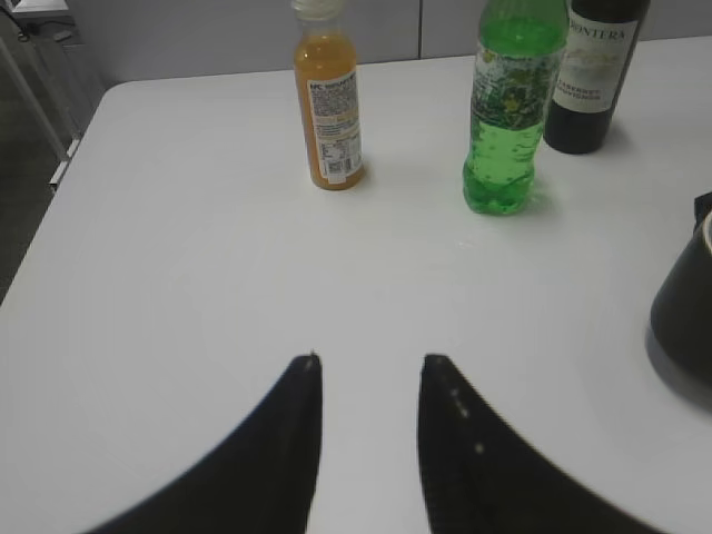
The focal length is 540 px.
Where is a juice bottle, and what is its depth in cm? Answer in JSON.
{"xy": [330, 100], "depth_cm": 44.6}
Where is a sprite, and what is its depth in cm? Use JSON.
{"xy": [508, 111], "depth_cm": 40.9}
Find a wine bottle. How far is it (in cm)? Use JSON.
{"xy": [595, 72], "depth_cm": 48.1}
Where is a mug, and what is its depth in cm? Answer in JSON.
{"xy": [684, 317], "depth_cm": 33.1}
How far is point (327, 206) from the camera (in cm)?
51.2
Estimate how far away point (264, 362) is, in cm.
39.8
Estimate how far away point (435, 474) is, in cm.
10.0
